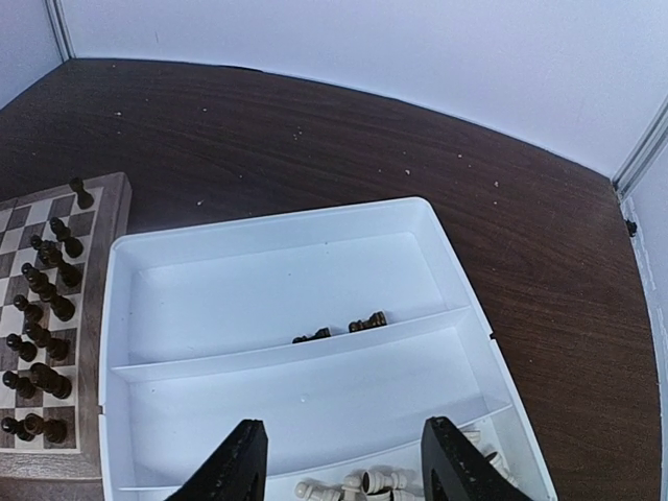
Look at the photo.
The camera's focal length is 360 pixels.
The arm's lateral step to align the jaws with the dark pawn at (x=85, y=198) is 9.7 inches to the left.
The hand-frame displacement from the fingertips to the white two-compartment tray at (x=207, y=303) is 4.2 inches to the left, 2.3 inches down and 6.4 inches forward.
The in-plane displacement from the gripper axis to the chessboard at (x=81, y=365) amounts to 7.3 inches to the left and 2.8 inches down.
